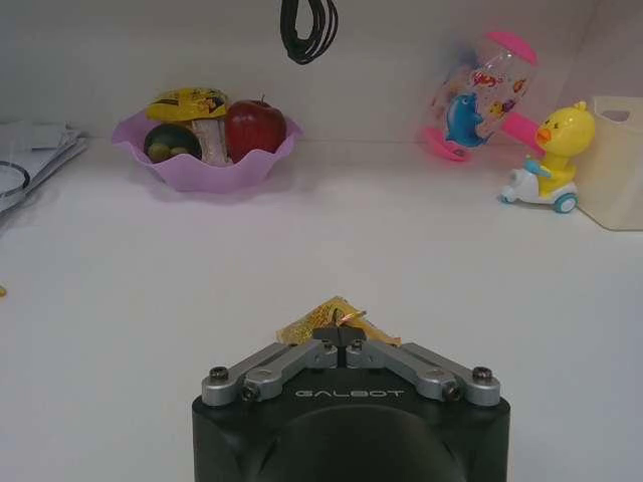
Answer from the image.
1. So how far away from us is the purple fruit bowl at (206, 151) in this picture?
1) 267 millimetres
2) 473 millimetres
2
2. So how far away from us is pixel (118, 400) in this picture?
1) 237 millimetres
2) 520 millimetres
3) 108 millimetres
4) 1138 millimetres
1
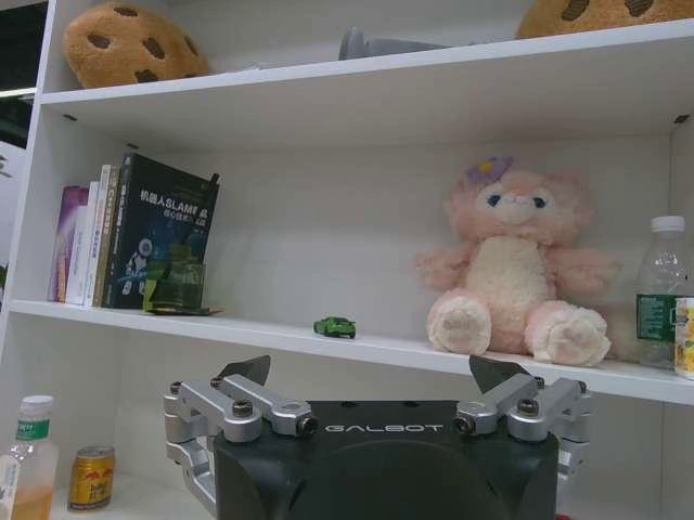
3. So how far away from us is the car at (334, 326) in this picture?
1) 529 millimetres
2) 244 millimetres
1
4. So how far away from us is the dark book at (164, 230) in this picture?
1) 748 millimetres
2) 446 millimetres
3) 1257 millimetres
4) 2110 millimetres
1
